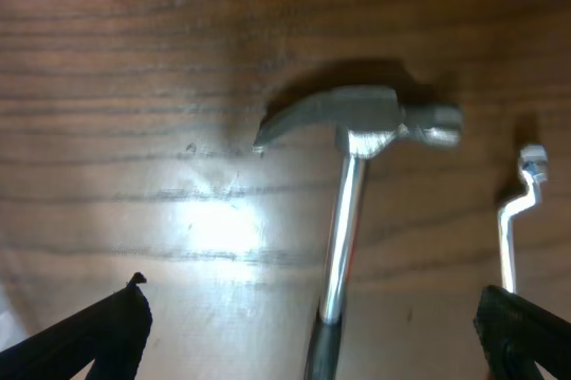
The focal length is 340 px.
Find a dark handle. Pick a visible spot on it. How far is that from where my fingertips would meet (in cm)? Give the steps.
Where the fingertips would meet: at (309, 314), depth ≈ 9.5 cm
Dark handle: at (326, 337), depth ≈ 16.7 cm
Ahead = object depth - fingertip depth = 16.7 - 9.5 = 7.2 cm
Right of the fingertips ≈ 0.8 cm
Down from the fingertips ≈ 3.8 cm
Total distance = √(ahead² + right² + down²) = √(7.2² + 0.8² + 3.8²) = 8.2 cm
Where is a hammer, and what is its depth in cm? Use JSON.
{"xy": [372, 120], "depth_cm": 11.0}
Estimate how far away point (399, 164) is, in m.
0.131
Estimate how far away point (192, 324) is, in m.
0.170
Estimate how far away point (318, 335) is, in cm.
16.8
